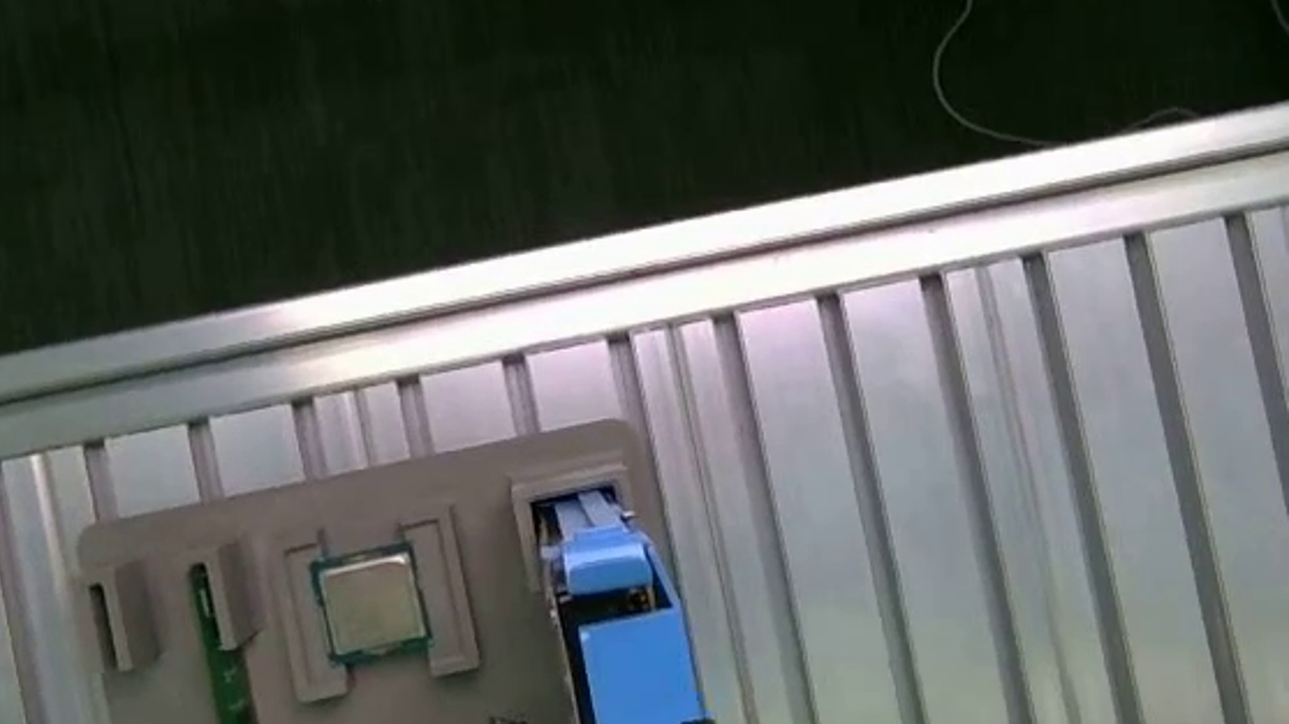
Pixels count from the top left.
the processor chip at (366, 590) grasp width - 0.033 m
